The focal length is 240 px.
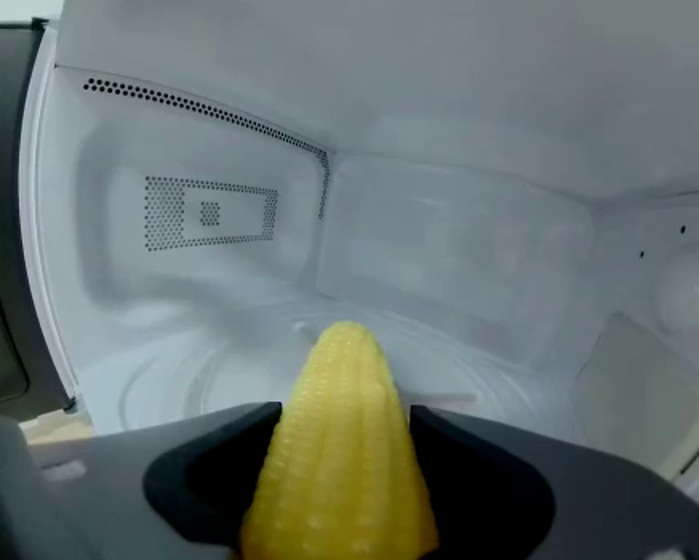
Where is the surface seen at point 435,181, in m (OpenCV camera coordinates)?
(0.086, -0.099, 0.228)

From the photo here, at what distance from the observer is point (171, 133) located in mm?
129

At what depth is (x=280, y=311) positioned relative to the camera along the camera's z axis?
24.4cm

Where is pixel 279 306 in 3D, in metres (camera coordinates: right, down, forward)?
(-0.075, 0.028, 0.252)

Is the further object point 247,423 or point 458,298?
point 458,298

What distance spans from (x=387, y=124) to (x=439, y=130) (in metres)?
0.044

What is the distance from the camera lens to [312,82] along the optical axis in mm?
143

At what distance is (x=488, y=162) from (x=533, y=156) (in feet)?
0.126

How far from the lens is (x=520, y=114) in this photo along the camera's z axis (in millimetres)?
125

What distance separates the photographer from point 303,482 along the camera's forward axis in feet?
0.192

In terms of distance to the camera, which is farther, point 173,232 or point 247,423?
point 173,232

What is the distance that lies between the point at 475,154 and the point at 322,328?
209 mm

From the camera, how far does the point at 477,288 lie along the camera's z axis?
0.752ft

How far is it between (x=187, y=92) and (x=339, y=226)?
21.0 cm

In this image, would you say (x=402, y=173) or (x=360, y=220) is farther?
(x=360, y=220)

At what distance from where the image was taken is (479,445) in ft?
0.178

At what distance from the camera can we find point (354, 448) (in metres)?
0.068

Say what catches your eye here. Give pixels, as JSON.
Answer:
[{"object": "yellow corn cob", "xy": [338, 530]}, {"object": "glass turntable", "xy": [475, 368]}]
